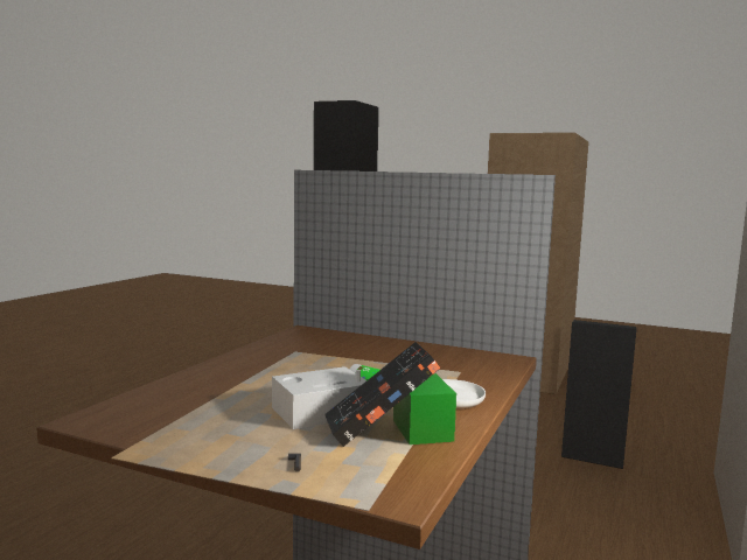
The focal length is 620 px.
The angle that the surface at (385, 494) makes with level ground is 2 degrees.
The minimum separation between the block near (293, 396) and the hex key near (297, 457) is 100 millimeters.
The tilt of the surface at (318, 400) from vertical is 0 degrees.
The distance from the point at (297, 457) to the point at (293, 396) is 127 millimeters.
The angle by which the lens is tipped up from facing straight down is 81 degrees.
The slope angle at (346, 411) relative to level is 38 degrees.
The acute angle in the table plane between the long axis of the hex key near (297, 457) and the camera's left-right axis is 84 degrees.
